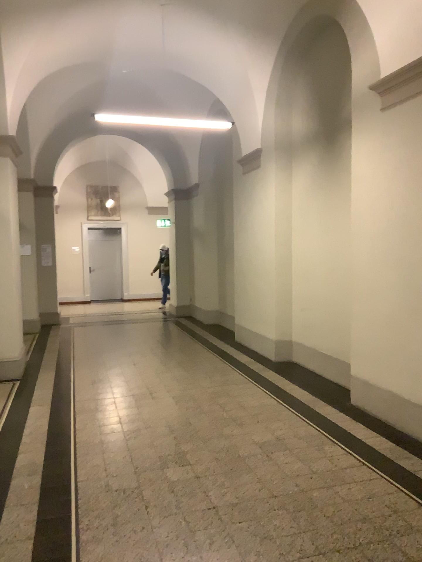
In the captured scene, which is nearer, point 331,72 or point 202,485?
point 202,485

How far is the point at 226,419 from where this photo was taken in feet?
14.1

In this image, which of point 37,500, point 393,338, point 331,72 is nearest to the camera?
point 37,500

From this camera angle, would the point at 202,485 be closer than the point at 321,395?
Yes

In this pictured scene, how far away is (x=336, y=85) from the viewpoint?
4672mm

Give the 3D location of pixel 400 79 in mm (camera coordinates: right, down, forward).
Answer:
(1553, -1603, 3834)

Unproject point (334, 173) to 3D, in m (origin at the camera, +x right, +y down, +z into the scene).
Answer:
(1.25, -1.02, 4.73)

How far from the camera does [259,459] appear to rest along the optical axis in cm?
350

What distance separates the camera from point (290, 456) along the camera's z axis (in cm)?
354

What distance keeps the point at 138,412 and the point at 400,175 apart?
3.19m

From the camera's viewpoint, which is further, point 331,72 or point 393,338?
point 331,72

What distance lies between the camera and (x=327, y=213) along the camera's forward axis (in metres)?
4.86

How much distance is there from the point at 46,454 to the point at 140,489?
0.98 m

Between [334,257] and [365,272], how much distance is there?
488 millimetres

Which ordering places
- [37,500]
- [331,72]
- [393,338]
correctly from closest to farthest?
[37,500] → [393,338] → [331,72]

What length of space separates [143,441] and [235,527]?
1376mm

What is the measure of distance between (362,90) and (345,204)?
42.1 inches

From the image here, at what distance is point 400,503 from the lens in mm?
2902

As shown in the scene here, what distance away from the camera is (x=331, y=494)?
3.00 metres

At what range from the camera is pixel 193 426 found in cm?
416

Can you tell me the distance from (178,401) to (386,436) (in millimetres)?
2020

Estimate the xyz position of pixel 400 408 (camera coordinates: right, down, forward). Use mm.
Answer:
(1599, 1125, 3947)

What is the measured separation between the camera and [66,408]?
462 cm
